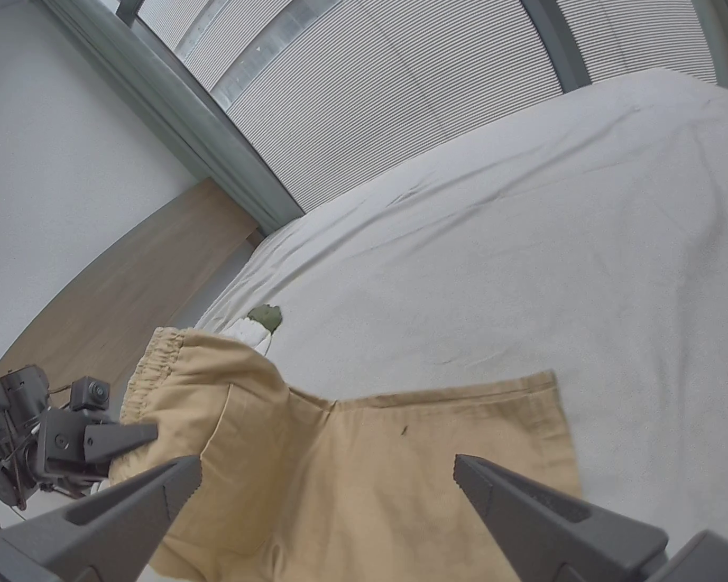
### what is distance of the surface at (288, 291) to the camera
About 66.0 centimeters.

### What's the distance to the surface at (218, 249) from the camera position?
About 120.6 centimeters.

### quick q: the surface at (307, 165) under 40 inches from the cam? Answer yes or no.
No.

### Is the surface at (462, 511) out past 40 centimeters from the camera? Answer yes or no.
No.

